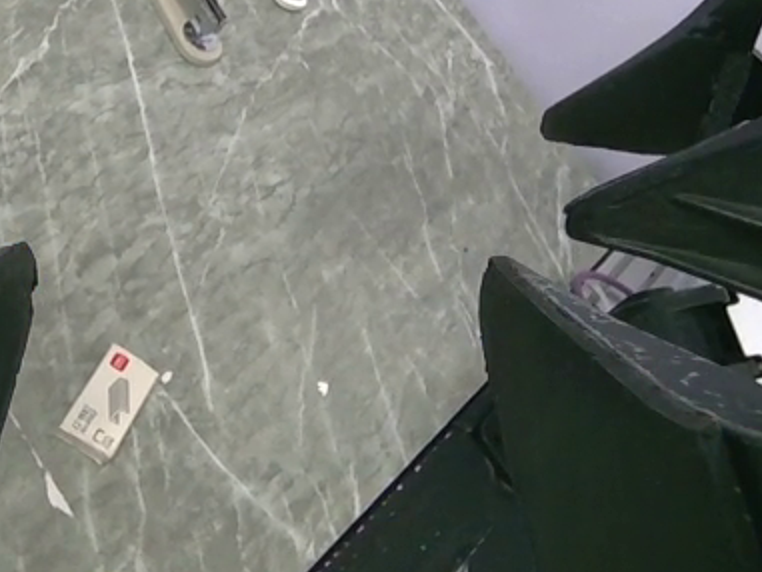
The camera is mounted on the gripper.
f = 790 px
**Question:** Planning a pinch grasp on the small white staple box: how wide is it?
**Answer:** 0.029 m

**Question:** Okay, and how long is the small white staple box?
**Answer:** 0.055 m

